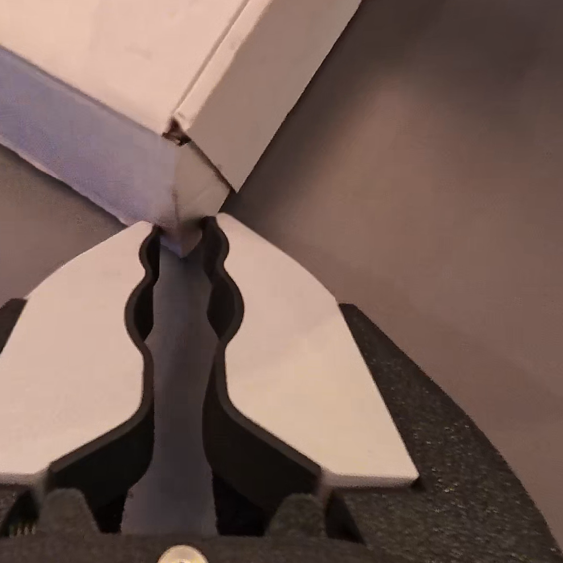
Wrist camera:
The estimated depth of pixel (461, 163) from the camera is 5.7 in.
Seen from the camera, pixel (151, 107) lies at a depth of 4.0 in.
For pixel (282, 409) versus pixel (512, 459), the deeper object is pixel (512, 459).
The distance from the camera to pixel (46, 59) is 4.1 in.
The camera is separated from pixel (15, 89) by 4.7 in.
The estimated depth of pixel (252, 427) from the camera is 2.8 in.
